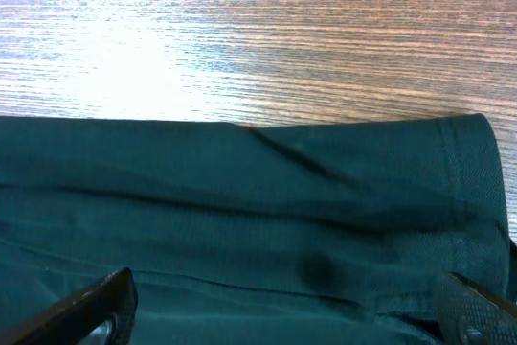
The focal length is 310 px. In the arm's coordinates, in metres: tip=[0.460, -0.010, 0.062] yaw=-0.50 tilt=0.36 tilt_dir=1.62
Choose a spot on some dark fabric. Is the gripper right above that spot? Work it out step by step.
Dark fabric: pixel (287, 230)
Spot straight below the gripper: (317, 221)
Offset right in the image: about -0.016 m
Offset up in the image: about -0.006 m
Image right, in the arm's axes = (cos(yaw), sin(yaw)) = (cos(-0.50), sin(-0.50)) = (0.878, -0.479)
Image up, in the arm's axes = (-sin(yaw), cos(yaw)) = (0.479, 0.878)
Move = offset right * image right + offset up * image up = -0.016 * (0.878, -0.479) + (-0.006) * (0.479, 0.878) = (-0.017, 0.002) m
Target = tip + move = (0.460, -0.010) + (-0.017, 0.002) = (0.443, -0.008) m
Length of the move = sqrt((-0.017)^2 + 0.002^2) = 0.017 m
Lined up (within 0.02 m)? 0.017 < 0.02, so yes
